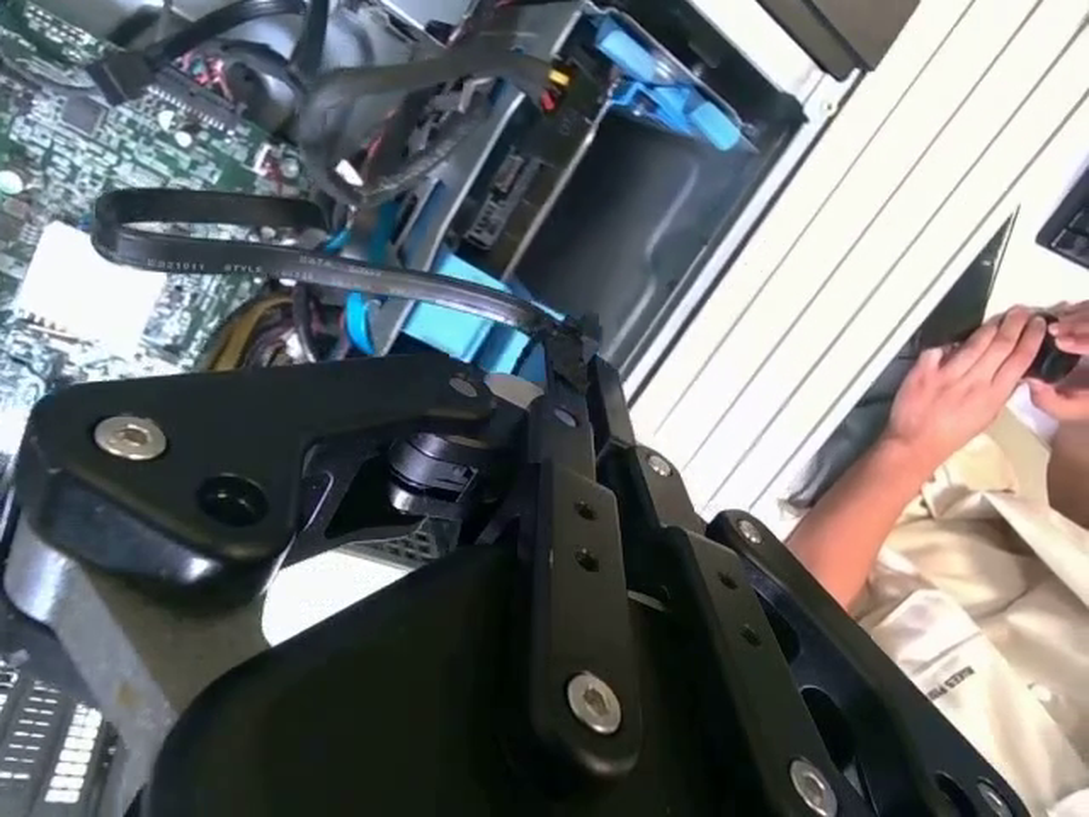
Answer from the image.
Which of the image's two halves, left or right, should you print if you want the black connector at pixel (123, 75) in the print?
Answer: left
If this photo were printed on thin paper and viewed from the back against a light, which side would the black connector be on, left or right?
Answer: right
